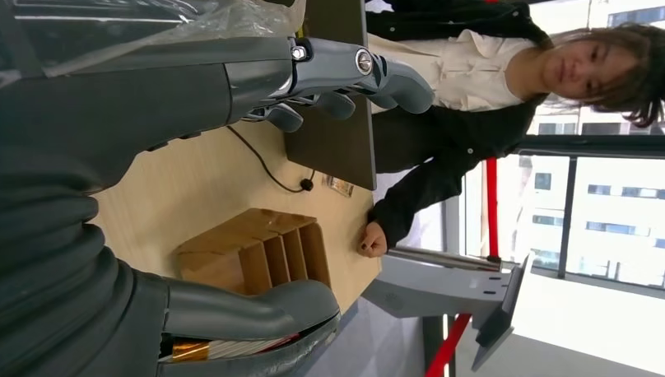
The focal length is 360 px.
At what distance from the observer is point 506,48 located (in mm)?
703

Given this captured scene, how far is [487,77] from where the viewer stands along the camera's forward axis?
28.57 inches

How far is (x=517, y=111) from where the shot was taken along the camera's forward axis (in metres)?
0.740

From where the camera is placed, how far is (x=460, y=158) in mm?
804

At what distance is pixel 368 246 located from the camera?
2.522ft

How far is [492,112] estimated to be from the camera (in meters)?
0.751

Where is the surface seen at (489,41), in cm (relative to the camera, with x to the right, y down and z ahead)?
(32.0, -30.0, 71.5)

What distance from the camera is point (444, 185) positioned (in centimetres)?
80.6

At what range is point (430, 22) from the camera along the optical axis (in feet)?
2.471

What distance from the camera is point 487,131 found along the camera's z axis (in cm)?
76.2
